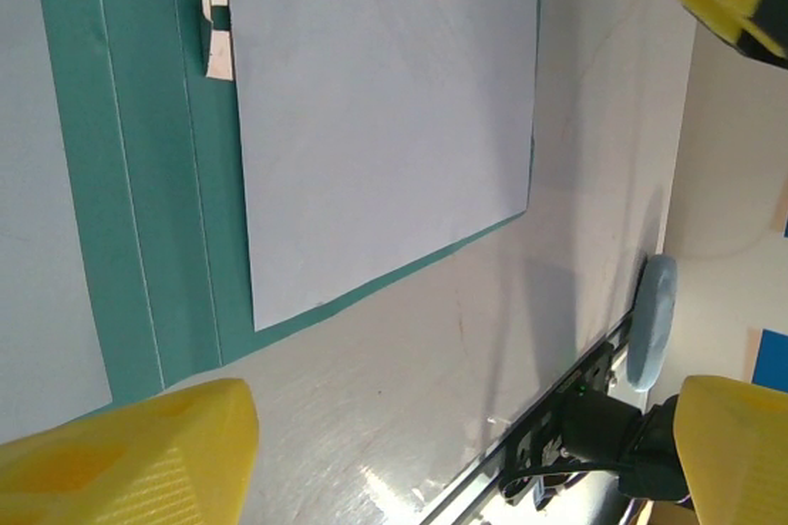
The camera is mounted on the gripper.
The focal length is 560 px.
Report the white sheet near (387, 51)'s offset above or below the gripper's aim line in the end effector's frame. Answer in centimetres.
up: 2.3
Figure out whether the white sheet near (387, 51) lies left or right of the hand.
left
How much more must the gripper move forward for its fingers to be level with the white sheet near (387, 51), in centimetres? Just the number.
18.1
